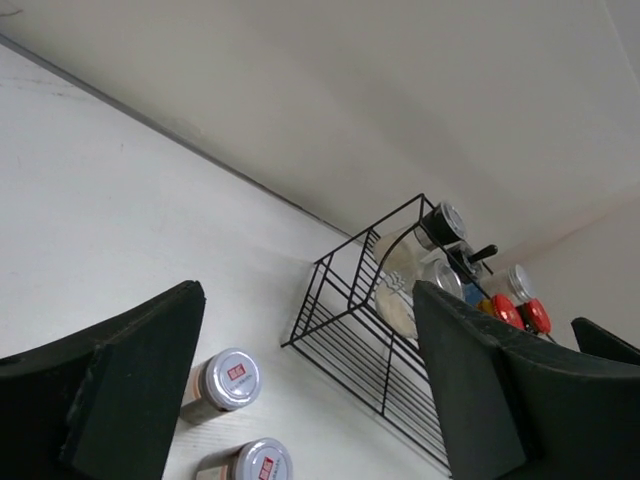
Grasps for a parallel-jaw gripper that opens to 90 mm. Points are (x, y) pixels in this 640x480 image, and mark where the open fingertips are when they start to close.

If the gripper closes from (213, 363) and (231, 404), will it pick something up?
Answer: No

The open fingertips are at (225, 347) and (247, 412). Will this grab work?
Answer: Yes

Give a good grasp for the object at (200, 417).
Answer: [[208, 348], [237, 420]]

